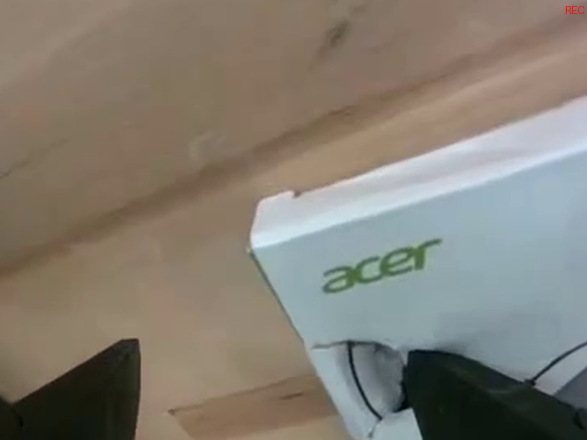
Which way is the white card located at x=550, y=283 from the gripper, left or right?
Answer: Right, judging by the image.
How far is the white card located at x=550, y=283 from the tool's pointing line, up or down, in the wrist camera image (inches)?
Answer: That's 1.1 in up, gripper frame.
